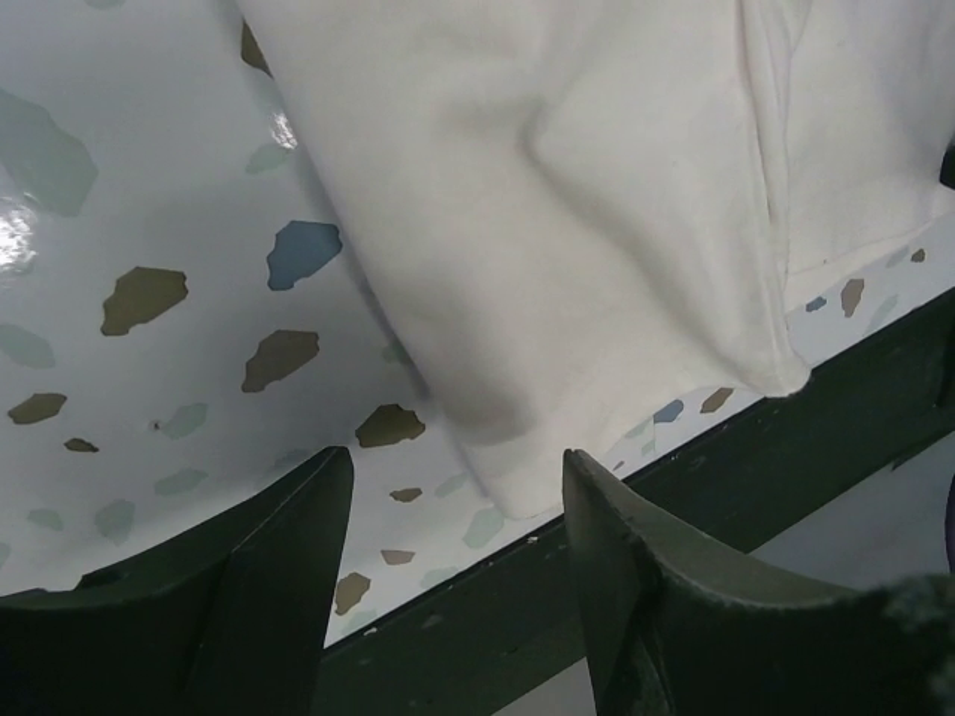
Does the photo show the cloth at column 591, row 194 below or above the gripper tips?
Above
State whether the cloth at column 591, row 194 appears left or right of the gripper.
Right!
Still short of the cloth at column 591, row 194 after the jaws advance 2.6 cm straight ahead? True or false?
true
